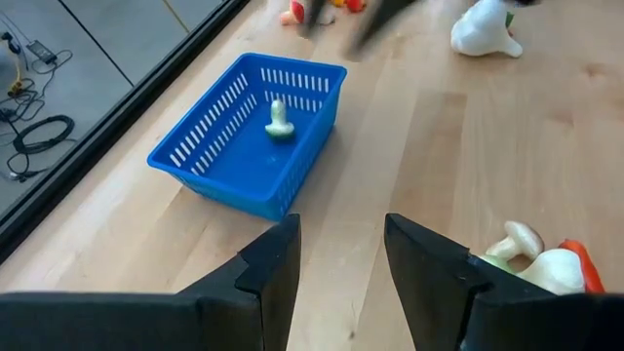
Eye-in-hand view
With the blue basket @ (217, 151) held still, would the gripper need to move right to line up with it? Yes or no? No
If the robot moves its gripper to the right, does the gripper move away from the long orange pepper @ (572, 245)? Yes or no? No
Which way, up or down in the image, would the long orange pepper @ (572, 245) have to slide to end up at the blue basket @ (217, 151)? up
